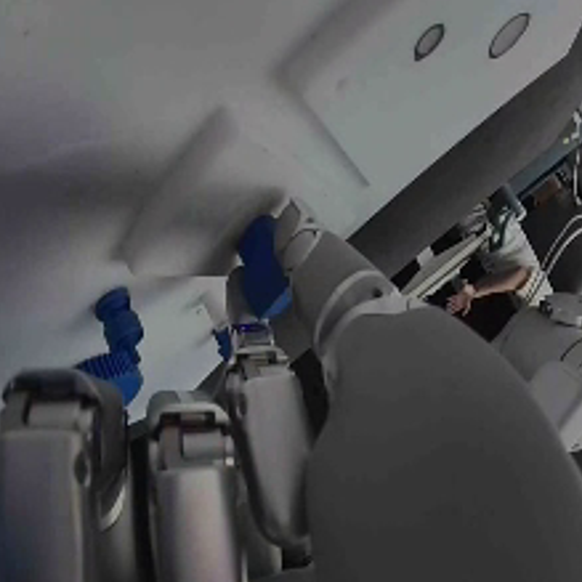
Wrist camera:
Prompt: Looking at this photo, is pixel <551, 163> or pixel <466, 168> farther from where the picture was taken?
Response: It's pixel <551, 163>.

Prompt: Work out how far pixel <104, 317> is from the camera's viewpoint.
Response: Around 11.9 cm.

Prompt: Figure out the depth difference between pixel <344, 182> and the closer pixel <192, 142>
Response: Estimated 7.2 cm.

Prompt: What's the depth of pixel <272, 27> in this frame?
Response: Roughly 7.8 cm from the viewpoint.

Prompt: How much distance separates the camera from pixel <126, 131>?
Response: Somewhere near 7.6 cm.

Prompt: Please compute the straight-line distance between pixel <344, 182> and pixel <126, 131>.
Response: I'd say 10.8 cm.

